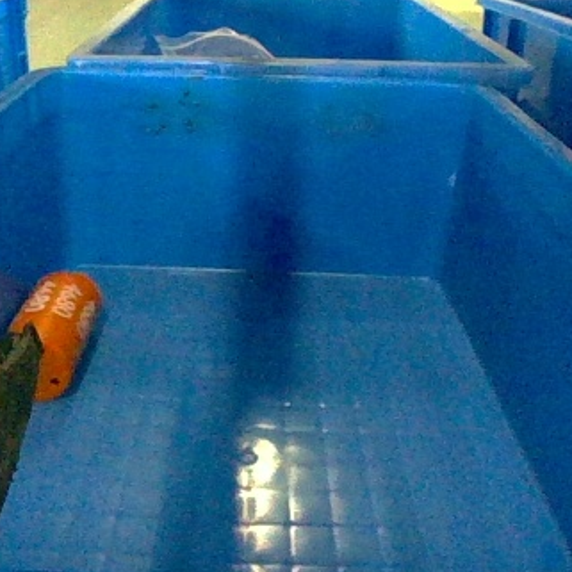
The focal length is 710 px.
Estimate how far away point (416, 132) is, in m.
0.51
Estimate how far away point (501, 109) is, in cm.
45.2
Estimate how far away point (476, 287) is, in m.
0.47
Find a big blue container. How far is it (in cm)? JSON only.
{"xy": [385, 309], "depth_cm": 51.2}
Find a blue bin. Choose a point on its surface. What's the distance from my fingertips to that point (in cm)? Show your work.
Where the fingertips would meet: pixel (305, 353), depth ≈ 10.1 cm
Blue bin: pixel (414, 41), depth ≈ 85.7 cm
Ahead = object depth - fingertip depth = 85.7 - 10.1 = 75.6 cm
Right of the fingertips ≈ 19.8 cm
Down from the fingertips ≈ -20.4 cm
Straight-line distance = √(ahead² + right² + down²) = √(75.6² + 19.8² + (-20.4)²) = 80.8 cm
